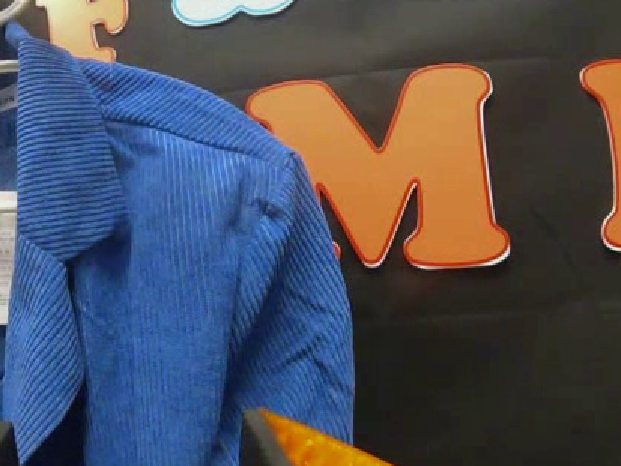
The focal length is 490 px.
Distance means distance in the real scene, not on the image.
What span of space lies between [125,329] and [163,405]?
4.8 centimetres

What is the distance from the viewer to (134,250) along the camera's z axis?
22.7cm

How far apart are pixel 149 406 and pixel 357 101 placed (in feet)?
2.049

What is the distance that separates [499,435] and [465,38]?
2.192 feet

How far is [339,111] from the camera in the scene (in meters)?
0.730

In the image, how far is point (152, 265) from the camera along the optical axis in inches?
8.85

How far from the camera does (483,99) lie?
2.230ft

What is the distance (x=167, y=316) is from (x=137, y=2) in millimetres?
891

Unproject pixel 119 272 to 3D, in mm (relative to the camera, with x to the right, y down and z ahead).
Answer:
(-94, 23, 226)

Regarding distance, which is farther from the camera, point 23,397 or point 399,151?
point 399,151

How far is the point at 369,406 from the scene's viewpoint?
0.694 metres

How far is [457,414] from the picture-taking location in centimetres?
66.5

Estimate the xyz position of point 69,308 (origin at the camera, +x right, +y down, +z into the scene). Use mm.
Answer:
(-115, 44, 211)

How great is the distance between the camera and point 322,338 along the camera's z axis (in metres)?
0.260

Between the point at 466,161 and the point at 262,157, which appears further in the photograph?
the point at 466,161

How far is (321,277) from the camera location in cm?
25.8

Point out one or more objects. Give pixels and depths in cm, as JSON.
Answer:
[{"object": "blue corduroy jacket", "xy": [84, 296], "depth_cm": 21.9}]

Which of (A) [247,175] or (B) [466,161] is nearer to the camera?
(A) [247,175]
